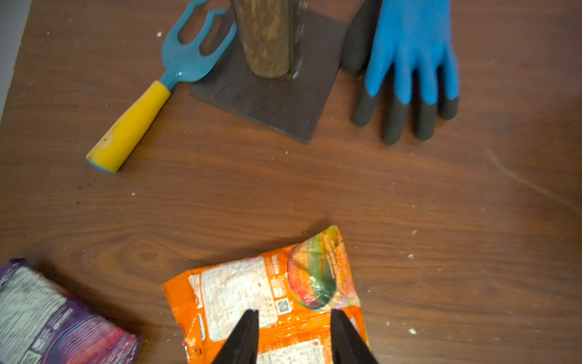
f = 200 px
Q1. From the wrist camera's point of view, how high or low is the purple candy packet at <51, 330> relative to the gripper's aim?
A1. 9.0 cm down

Q2. distance from fingertips to the orange packet at <296, 282>?
A2. 9.2 cm

Q3. Along the gripper's pointing direction, how far is the fingertip plane from the purple candy packet at <51, 330>?
A3. 4.9 cm

Q4. The purple candy packet at <51, 330> sideways from the fingers: how far?
A4. 21.3 cm left

